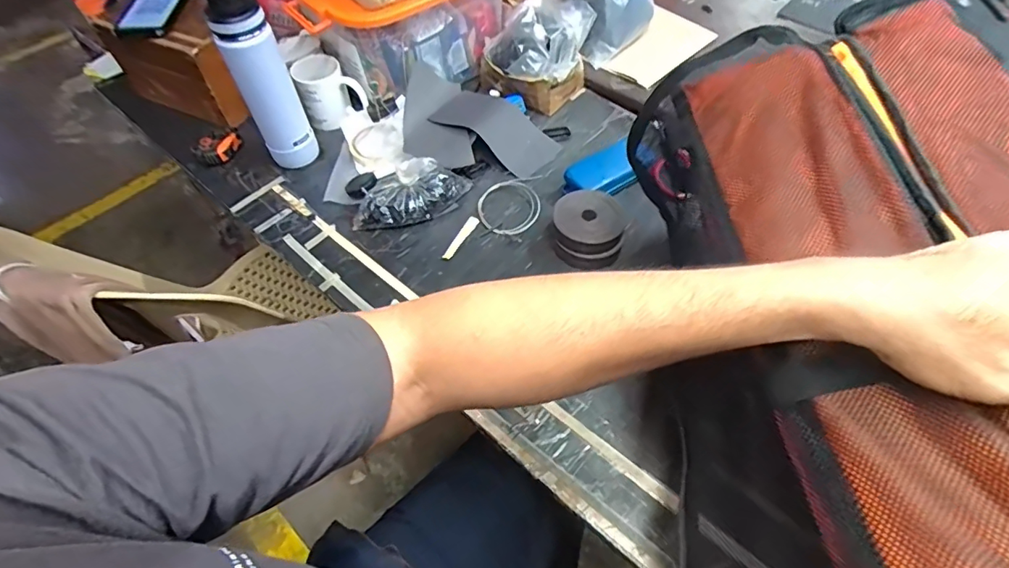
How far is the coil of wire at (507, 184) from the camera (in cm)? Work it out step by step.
Endpoints: (477, 207), (541, 207)
Actual size ≈ 9.9 cm
Size in pixels = 541 − 477 = 64 px
Focal length ≈ 500 px
Depth = focal length × actual size / size in pixels = 500 × 9.9 / 64 = 77.3 cm
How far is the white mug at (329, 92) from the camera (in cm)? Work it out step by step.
Endpoints: (308, 55), (339, 128)
Actual size ≈ 13.6 cm
Size in pixels = √((339 − 308)² + (128 − 55)²) = 79 px
Depth = focal length × actual size / size in pixels = 500 × 13.6 / 79 = 86.1 cm
